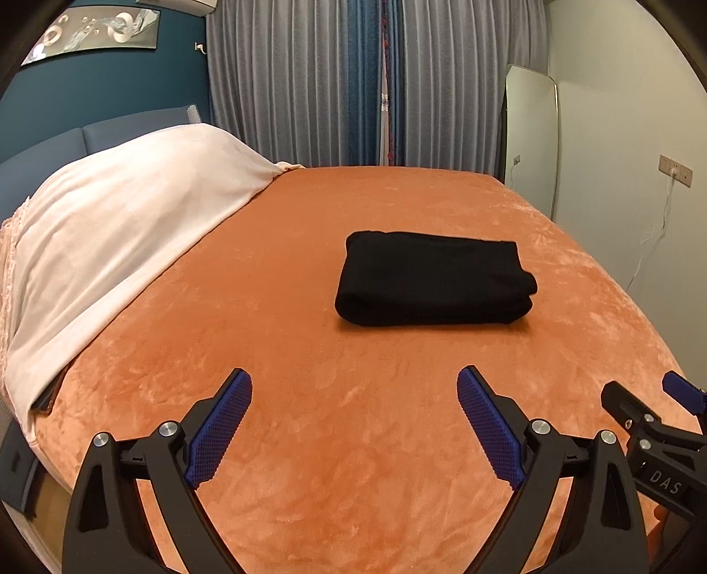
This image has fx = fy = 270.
Input: Which one's further back, point column 241, row 150 or point column 401, row 65? Reply in plain English.
Output: point column 401, row 65
Input: Point column 417, row 74 or point column 494, row 160: which one is nearer the camera? Reply in plain English.
Output: Point column 417, row 74 sits closer.
Input: Does the camera see point column 444, row 347 at a greater distance than point column 356, row 122?
Output: no
Input: Quick check: how far is point column 417, row 74 from point column 270, row 105? Reply in plain English.
Output: Roughly 1.2 m in a straight line.
